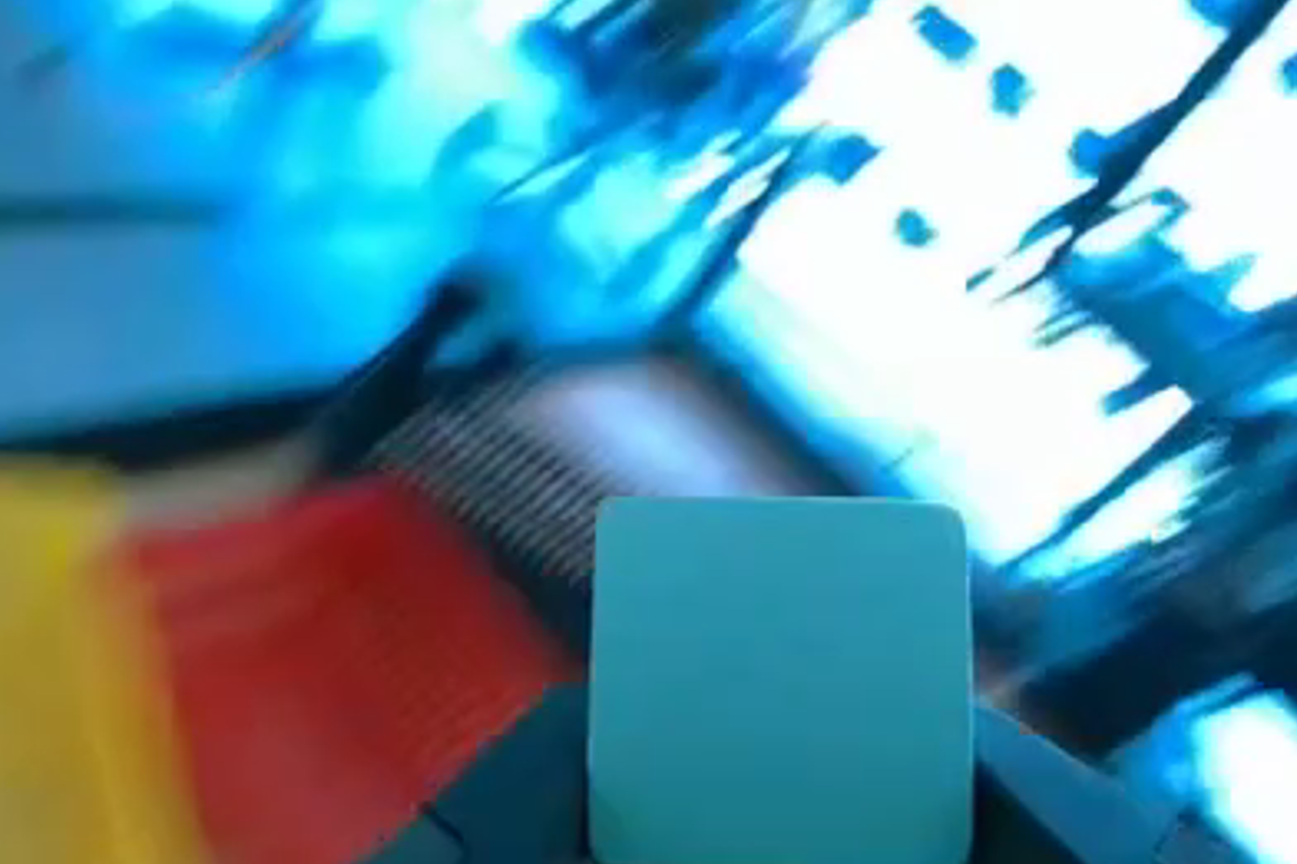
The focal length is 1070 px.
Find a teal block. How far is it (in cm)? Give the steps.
Location: (785, 604)
Opposite edges: (590, 690), (971, 690)
Size in pixels = 971 - 590 = 381 px
Actual size ≈ 3.1 cm
Distance from the camera = focal length * actual size / size in pixels = 1070 * 3.1 / 381 = 8.7 cm
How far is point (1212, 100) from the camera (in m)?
1.12
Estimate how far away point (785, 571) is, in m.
0.09
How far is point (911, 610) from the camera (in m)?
0.09
